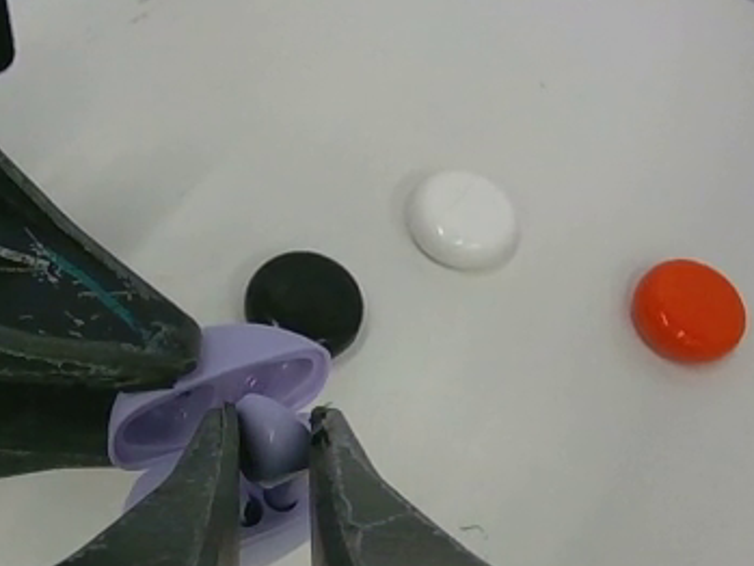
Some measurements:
Operator: depth of the red disc @ [688, 310]
Answer in a sentence.
Robot: From the lens, the red disc @ [688, 310] is about 365 millimeters away.
Operator: From where this photo was taken, how far away is the small lavender earbud? Answer in a sentence.
Robot: The small lavender earbud sits 144 millimeters from the camera.
Operator: how far left-right is the black round disc @ [305, 301] relative to the hand
Answer in a sentence.
Robot: The sideways correction needed to align the end effector with the black round disc @ [305, 301] is 9 millimeters right.
Operator: Question for the scene: gripper goes 80 millimeters ahead in its facing direction — is the white disc @ [463, 214] still beyond it?
Robot: Yes
